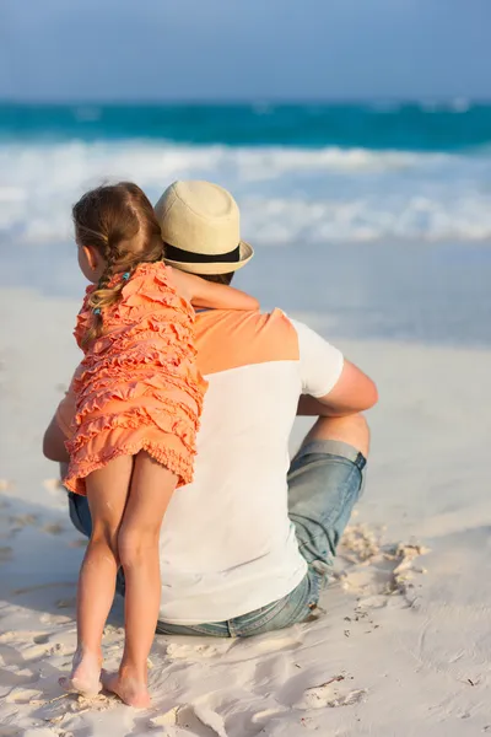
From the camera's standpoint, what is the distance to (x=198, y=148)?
143ft

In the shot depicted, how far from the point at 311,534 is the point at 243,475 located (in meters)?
0.73

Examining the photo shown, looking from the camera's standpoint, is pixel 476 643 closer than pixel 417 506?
Yes

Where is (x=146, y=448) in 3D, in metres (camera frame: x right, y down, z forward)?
(-0.22, 0.18, 4.52)

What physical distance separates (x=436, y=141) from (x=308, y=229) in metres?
24.5

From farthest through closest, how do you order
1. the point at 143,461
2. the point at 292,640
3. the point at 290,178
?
the point at 290,178, the point at 292,640, the point at 143,461

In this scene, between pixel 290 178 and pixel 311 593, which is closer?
pixel 311 593

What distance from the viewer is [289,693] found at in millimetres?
4816

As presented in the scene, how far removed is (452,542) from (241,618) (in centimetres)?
155

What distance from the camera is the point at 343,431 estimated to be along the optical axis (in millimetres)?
6062

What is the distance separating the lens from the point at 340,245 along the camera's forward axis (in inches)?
776

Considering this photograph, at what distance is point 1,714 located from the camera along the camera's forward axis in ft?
15.1

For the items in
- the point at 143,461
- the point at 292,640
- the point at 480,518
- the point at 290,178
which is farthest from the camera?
the point at 290,178

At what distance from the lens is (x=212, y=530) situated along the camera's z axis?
5.07 meters

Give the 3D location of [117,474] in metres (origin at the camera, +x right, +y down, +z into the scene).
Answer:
(-0.29, 0.24, 4.59)

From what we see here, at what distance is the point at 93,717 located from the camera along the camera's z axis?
14.7ft

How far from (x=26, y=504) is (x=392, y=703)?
350 cm

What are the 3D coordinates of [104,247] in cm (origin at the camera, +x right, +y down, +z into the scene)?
(-34, -29, 487)

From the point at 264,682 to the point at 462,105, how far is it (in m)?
66.3

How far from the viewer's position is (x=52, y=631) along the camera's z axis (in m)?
5.71

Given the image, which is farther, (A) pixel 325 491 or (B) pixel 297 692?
(A) pixel 325 491

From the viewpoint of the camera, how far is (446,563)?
6.30 metres

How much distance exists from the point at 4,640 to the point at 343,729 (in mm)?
1490
